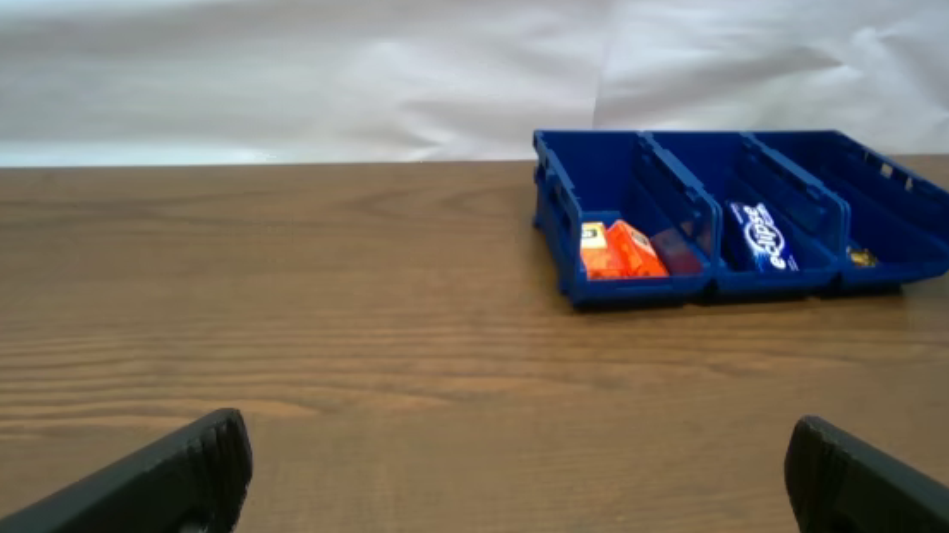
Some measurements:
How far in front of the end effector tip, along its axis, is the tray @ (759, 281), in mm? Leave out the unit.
283

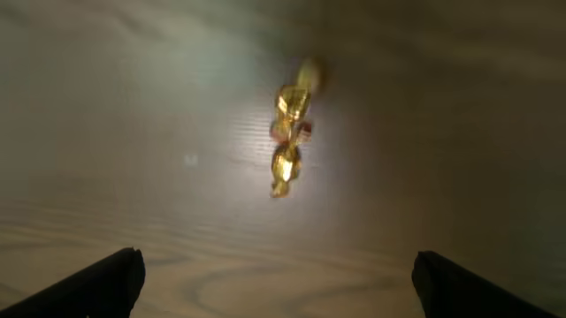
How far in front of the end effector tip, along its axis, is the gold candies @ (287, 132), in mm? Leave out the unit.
130

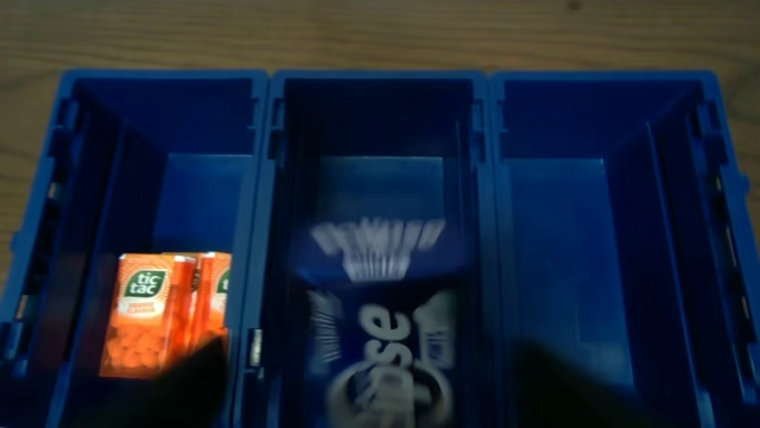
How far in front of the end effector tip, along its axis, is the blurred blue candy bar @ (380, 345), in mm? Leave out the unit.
60

